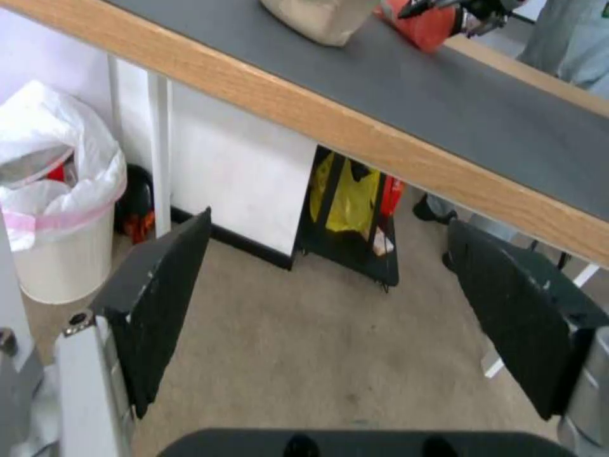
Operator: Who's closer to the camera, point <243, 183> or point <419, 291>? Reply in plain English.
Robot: Point <243, 183> is nearer.
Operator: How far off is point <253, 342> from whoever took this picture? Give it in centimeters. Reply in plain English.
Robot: The depth is 101.2 cm.
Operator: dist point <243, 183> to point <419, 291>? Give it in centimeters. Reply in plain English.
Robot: Estimated: 82.5 cm.
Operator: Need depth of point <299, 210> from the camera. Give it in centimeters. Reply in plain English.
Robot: 113.8 cm from the camera.
